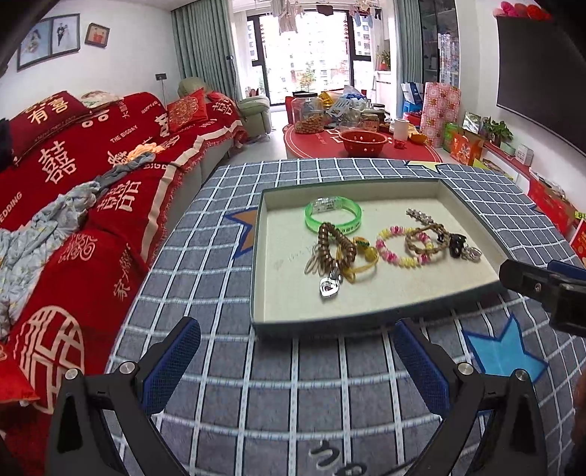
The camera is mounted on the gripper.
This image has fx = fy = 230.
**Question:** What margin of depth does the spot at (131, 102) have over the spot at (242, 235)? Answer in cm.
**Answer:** around 101.4 centimeters

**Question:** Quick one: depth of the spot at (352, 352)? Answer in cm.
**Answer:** around 17.0 centimeters

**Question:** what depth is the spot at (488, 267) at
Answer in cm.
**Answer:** around 21.1 centimeters

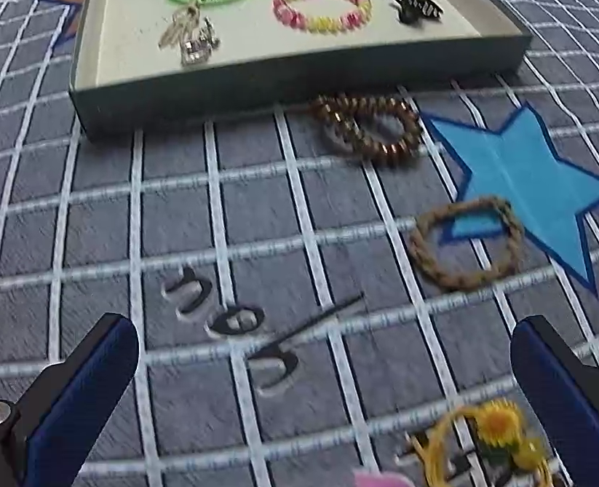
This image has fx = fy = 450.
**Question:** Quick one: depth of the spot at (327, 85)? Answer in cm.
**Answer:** around 24.3 centimeters

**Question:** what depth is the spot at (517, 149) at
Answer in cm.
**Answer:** around 23.9 centimeters

